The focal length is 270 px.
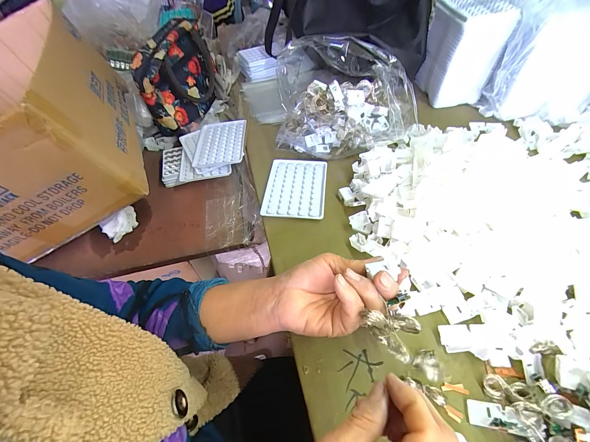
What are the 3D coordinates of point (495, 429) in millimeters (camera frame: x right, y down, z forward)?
(178, 185, 242)

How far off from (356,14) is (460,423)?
722 mm

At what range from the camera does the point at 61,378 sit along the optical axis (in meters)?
0.191

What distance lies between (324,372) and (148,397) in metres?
0.162

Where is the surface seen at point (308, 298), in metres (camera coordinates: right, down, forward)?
(0.013, 0.076, 0.264)

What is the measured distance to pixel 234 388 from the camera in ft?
1.325

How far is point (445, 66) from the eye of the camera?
520 millimetres

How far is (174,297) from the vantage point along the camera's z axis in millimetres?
319

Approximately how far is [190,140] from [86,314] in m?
0.426

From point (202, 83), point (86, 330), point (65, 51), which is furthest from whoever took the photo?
point (202, 83)

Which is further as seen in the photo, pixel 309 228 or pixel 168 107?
pixel 168 107

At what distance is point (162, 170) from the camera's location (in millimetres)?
531

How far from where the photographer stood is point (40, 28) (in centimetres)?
51.4

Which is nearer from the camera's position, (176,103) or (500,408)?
(500,408)

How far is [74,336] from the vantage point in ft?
0.666

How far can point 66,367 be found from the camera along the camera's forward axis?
19.6 centimetres

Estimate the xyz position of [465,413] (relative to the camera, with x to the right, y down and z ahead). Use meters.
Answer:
(0.159, 0.179, 0.255)

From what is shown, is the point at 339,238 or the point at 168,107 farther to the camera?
the point at 168,107

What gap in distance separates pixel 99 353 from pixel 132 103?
1.576 feet

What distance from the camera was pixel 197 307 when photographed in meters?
0.299

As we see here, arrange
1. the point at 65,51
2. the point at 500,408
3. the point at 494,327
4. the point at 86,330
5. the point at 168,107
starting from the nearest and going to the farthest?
the point at 86,330 → the point at 500,408 → the point at 494,327 → the point at 65,51 → the point at 168,107

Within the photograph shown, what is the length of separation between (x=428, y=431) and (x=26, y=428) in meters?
0.215

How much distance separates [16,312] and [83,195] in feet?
0.888
